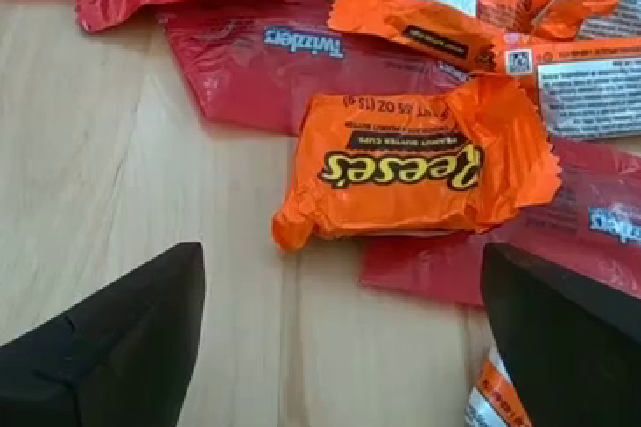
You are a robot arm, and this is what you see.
Operator: Can you estimate how long the orange packet near x=414, y=163 is?
[1] 137 millimeters
[2] 619 millimeters
[3] 65 millimeters
[4] 291 millimeters
Robot: 3
Operator: which of the red candy packet near x=258, y=51 and the orange packet near x=414, y=163 does the camera see from farther away
[1] the red candy packet
[2] the orange packet
Robot: 1
